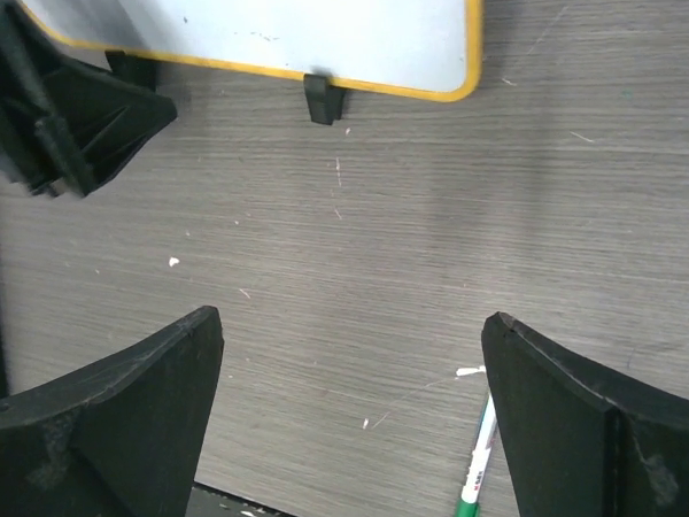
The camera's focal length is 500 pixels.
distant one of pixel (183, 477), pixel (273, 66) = Pixel (273, 66)
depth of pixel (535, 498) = 10.5 centimeters
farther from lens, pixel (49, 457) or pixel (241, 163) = Pixel (241, 163)
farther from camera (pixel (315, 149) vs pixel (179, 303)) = Pixel (179, 303)
